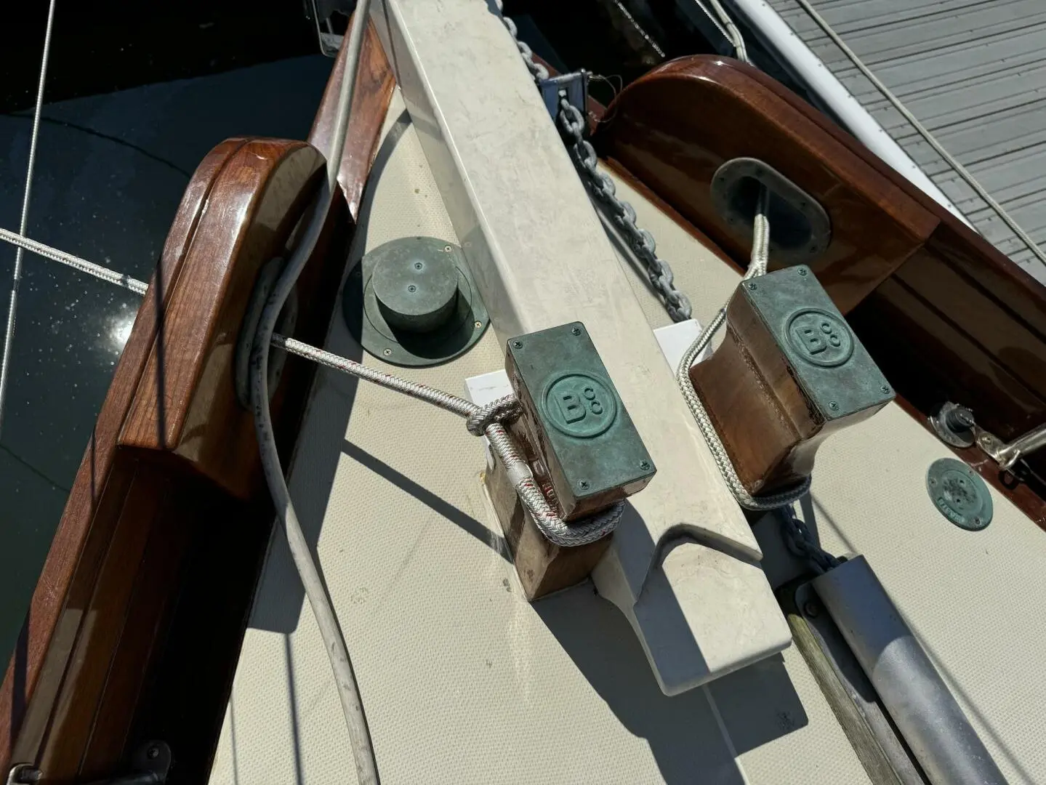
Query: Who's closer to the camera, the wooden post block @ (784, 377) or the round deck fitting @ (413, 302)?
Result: It's the wooden post block.
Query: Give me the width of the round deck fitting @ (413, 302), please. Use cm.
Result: Probably around 18.9 cm.
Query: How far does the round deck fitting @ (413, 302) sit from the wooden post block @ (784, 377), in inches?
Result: ~18.6 in
